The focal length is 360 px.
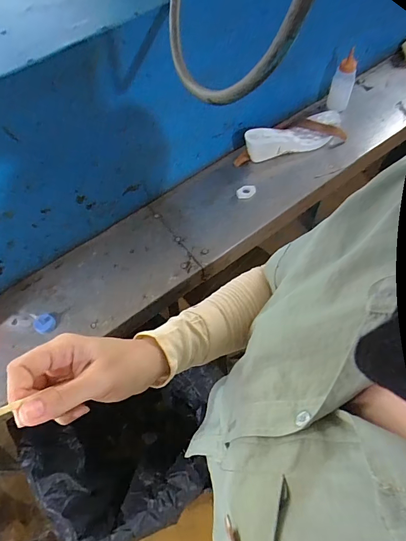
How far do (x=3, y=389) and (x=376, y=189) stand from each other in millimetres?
651

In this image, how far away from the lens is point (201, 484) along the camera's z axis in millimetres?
743

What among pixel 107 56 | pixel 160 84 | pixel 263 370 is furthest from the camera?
pixel 160 84

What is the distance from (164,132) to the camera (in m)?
0.70

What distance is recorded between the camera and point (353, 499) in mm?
198

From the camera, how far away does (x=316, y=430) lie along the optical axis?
24.1 cm

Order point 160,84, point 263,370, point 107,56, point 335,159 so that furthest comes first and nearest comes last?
point 335,159 > point 160,84 > point 107,56 > point 263,370

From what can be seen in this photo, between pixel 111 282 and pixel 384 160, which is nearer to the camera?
pixel 111 282

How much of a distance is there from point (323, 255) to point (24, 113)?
1.480ft

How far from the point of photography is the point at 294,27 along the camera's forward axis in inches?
10.68

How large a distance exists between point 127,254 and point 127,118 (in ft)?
0.85

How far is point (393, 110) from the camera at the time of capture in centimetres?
88.1

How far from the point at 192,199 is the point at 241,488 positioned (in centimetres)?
62.1

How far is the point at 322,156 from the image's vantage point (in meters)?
0.84

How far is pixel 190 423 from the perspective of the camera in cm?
98.0

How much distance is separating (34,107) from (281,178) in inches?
20.45

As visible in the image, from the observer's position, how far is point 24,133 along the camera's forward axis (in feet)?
1.70

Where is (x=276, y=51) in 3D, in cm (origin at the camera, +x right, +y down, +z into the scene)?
(6.0, -17.9, 29.1)

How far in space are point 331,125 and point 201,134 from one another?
1.048ft

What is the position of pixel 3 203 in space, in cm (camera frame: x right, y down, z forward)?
(-32.1, -10.8, 57.5)

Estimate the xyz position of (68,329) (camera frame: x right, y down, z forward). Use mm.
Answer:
(-252, 111, 668)

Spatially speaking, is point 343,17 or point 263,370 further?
point 343,17

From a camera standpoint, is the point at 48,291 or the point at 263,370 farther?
the point at 48,291
